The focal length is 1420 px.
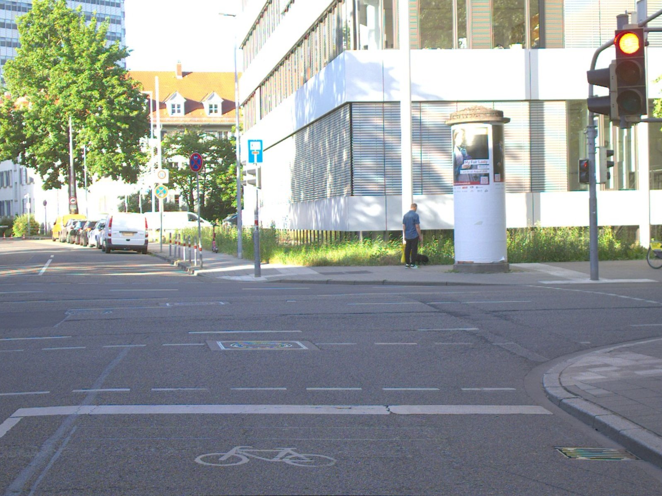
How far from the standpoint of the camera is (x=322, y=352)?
16053 mm

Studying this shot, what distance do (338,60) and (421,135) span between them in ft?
39.2

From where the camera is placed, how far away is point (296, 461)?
9145 mm

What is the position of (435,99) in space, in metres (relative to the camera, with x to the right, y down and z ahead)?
(3.47, -4.92, 47.26)

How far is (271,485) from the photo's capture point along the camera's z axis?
827 centimetres

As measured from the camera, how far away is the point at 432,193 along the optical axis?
47.3 meters

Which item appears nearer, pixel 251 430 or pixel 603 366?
pixel 251 430

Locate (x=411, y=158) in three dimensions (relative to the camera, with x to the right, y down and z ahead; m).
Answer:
(2.68, -2.95, 47.24)

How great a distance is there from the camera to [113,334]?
60.9 feet

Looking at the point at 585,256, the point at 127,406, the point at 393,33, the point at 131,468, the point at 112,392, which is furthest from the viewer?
the point at 393,33

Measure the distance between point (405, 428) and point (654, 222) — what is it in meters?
39.0

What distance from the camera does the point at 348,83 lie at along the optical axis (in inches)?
1944

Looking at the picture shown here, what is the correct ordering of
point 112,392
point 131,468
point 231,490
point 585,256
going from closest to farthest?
point 231,490 < point 131,468 < point 112,392 < point 585,256

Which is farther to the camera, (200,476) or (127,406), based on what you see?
(127,406)

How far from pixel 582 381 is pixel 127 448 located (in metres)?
5.54

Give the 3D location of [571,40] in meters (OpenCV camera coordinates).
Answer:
(8.09, -6.96, 47.91)

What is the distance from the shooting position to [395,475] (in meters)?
8.70

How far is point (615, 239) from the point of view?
4147 centimetres

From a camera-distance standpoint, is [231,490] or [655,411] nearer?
[231,490]

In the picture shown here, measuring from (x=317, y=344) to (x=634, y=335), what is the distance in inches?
165

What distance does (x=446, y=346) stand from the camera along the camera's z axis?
1683 cm

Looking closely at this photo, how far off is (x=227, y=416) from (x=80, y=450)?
192 cm

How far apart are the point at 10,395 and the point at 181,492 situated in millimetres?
4949
